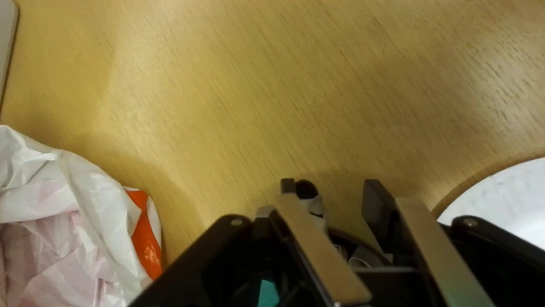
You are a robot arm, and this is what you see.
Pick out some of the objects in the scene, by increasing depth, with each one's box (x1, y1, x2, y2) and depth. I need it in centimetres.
- white paper plate: [438, 158, 545, 250], 21.3 cm
- white plastic bag: [0, 126, 161, 307], 35.2 cm

